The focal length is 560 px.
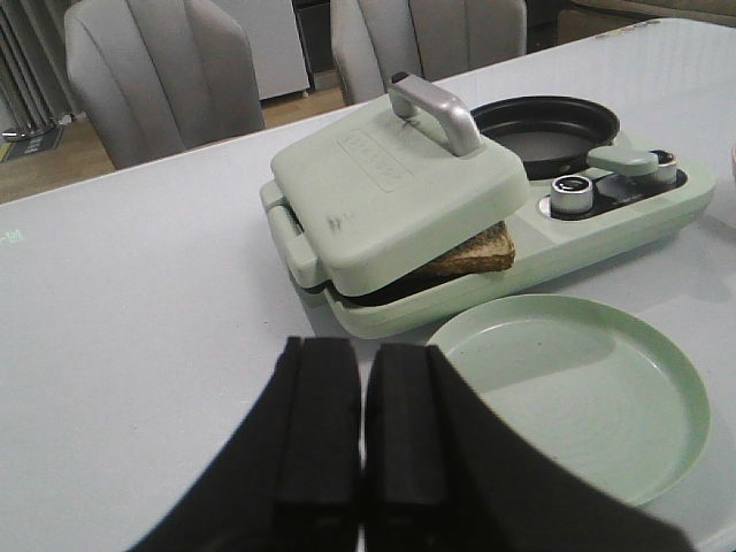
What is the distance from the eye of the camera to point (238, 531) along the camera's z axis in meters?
0.064

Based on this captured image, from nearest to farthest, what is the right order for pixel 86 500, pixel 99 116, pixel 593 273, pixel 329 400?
pixel 329 400
pixel 86 500
pixel 593 273
pixel 99 116

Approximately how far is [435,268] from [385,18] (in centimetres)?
110.4

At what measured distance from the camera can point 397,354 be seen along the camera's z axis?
110mm

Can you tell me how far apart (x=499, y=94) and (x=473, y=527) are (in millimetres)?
877

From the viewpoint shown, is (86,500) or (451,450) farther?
(86,500)

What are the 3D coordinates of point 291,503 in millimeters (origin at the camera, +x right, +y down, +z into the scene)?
(-10, 32, 72)

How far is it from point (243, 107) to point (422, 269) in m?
1.402

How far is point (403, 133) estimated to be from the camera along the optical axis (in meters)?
0.503

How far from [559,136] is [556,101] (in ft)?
0.167

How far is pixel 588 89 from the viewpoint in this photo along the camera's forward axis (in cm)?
84.1

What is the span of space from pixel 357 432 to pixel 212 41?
1.689 metres

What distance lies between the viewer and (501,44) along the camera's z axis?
136.2cm

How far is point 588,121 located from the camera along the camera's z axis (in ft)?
1.961

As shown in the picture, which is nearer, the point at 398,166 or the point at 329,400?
the point at 329,400

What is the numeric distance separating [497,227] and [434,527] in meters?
0.373

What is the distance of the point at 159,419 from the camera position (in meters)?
0.432

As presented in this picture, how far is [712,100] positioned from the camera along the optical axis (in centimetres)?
74.1

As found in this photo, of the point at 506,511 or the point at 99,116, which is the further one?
the point at 99,116

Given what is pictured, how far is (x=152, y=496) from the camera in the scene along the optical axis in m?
0.377

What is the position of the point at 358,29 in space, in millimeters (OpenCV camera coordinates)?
(-25, -514, 1317)

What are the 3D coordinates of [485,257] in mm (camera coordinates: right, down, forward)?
(86, 5, 414)

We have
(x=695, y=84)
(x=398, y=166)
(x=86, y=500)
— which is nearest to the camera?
(x=86, y=500)
